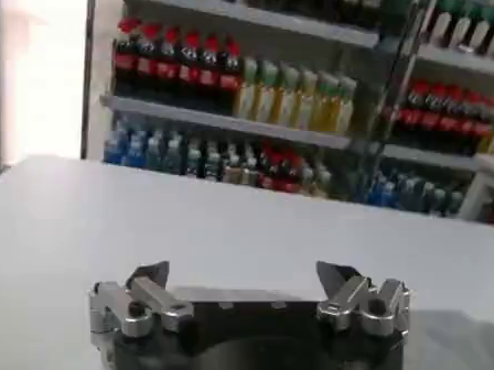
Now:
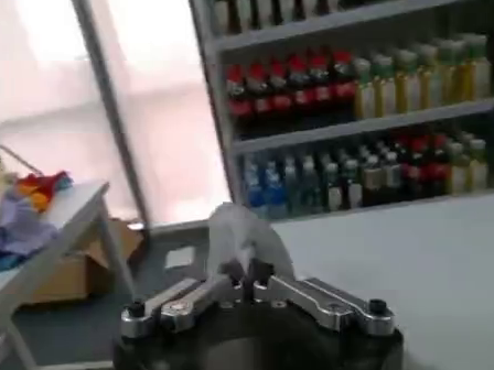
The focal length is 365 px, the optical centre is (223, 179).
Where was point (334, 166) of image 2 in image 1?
[197, 154]
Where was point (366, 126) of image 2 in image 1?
[238, 124]
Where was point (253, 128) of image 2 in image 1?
[130, 87]
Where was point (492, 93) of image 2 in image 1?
[347, 134]
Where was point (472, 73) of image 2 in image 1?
[338, 111]
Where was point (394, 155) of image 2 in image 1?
[254, 161]
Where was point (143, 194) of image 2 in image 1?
[1, 123]
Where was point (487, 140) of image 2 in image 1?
[333, 175]
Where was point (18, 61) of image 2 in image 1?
out of view
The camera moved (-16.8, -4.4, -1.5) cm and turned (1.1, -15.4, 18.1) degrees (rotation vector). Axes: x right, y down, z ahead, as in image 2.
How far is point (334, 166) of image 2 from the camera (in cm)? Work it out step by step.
Same point in image 1: (197, 154)
Lens distortion: small
Corrected for the turn = (197, 154) rotated by (-1.1, 15.4, -18.1) degrees = (289, 154)
Disparity in x = 289 − 334 = -45 px
Pixels from centre = 289 − 223 = 66 px
Depth = (focal length × move right − pixels from centre × move ahead) / disparity = (365 × (-16.8) − 66 × (-1.5)) / (-45) = (-6132 − (-99)) / (-45) = -6033 / (-45) = 134.1 cm
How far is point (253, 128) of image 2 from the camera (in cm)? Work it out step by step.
Same point in image 1: (130, 87)
Lens distortion: small
Corrected for the turn = (130, 87) rotated by (-1.1, 15.4, -18.1) degrees = (207, 115)
Disparity in x = 207 − 253 = -46 px
Pixels from centre = 207 − 223 = -16 px
Depth = (focal length × move right − pixels from centre × move ahead) / disparity = (365 × (-16.8) − (-16) × (-1.5)) / (-46) = (-6132 − 24) / (-46) = -6156 / (-46) = 133.8 cm
